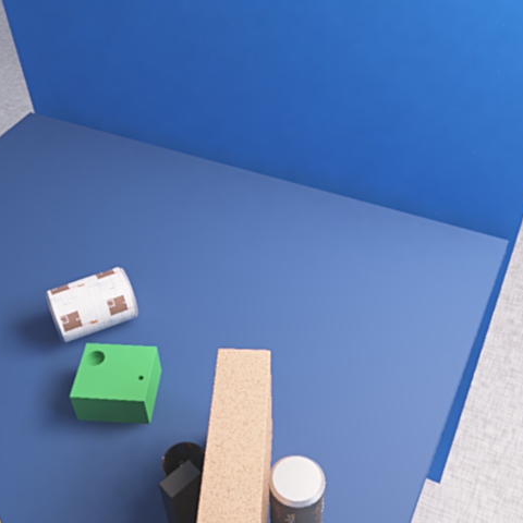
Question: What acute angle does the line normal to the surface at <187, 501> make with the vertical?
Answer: Approx. 90 deg.

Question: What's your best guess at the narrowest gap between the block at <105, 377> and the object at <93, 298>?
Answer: Approx. 38 mm.

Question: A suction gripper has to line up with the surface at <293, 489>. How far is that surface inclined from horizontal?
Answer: Approx. 0 deg.

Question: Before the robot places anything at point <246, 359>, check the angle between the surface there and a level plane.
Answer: Approx. 0 deg.

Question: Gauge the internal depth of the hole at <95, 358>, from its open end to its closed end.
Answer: Approx. 14 mm.

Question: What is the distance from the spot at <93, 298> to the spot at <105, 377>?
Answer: Approx. 122 mm.

